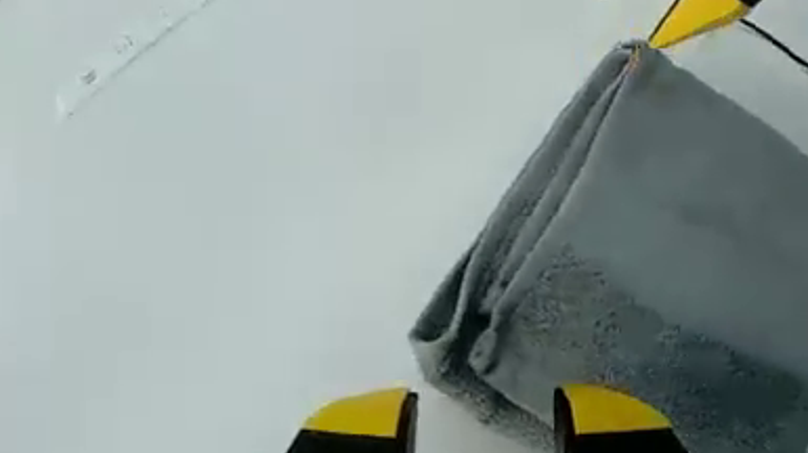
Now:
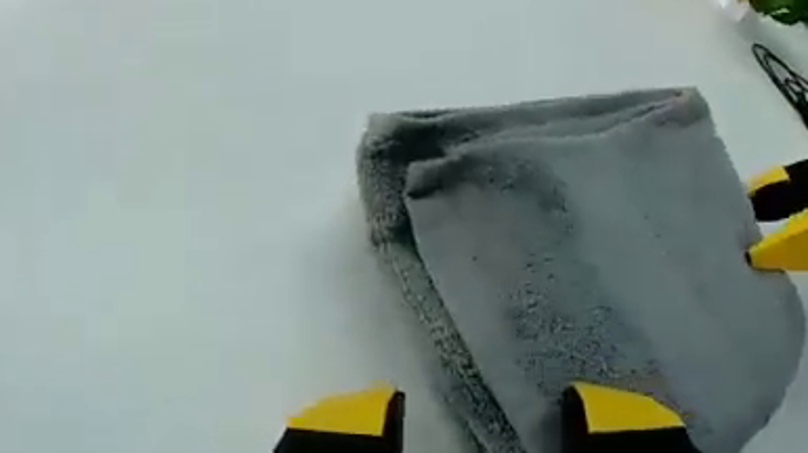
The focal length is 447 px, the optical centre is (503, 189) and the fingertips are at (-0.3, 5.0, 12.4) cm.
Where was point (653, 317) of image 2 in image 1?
[702, 297]
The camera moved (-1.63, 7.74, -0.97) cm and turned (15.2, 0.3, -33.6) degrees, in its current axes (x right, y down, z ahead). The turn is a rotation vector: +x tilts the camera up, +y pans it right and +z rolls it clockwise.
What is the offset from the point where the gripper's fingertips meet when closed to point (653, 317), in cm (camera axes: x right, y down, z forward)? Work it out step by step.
Match in image 1: (702, 297)
Lens distortion: too large to triangulate
Depth ≈ 14.6 cm
Right of the camera ≈ 5.3 cm
Down from the camera ≈ 4.5 cm
From the fingertips = (right, down, depth) − fingertips = (5.3, 4.5, 14.6) − (-0.3, 5.0, 12.4) = (5.6, -0.5, 2.2) cm
Would closing now pinch that exact spot? no
